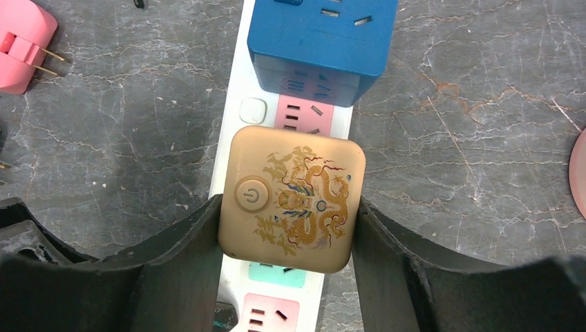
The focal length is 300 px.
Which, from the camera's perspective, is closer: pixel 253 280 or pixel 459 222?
pixel 253 280

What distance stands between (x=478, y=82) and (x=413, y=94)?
4.8cm

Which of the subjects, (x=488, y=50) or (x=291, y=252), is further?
(x=488, y=50)

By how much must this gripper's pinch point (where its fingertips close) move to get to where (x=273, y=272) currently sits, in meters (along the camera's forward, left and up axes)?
(0.032, 0.009, -0.047)

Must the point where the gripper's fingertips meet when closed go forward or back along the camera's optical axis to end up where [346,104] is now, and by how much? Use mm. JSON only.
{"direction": "forward", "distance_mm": 27}

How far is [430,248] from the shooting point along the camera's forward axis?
8.3 cm

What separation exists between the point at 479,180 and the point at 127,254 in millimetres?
222

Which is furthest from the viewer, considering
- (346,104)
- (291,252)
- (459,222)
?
(459,222)

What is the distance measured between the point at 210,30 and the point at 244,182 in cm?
14.8

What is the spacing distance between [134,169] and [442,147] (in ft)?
0.72

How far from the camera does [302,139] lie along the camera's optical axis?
11.9 centimetres

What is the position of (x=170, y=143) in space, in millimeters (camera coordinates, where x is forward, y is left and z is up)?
(212, 86, 17)

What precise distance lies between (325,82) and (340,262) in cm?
8.3

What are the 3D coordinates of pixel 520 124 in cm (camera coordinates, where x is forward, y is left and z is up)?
(21.2, -16.4, 3.0)

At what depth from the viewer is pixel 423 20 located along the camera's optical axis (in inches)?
8.44

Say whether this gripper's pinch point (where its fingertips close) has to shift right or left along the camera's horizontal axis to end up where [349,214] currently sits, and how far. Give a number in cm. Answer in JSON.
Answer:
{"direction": "right", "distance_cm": 2.5}

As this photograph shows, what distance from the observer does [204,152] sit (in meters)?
0.21

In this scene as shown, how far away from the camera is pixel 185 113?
0.21m

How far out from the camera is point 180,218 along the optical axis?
0.21 m

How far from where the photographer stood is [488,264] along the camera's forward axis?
6.8 centimetres

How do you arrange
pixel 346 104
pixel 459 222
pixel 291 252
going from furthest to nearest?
1. pixel 459 222
2. pixel 346 104
3. pixel 291 252

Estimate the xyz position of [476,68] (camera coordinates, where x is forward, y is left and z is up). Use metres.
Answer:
(0.213, -0.133, 0.071)

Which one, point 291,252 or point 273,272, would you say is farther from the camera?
point 273,272

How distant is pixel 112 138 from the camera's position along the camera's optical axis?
212 millimetres

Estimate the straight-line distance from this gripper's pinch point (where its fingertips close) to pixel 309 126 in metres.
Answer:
0.06

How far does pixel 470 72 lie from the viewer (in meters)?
0.21

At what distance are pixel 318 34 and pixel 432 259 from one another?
0.10 metres
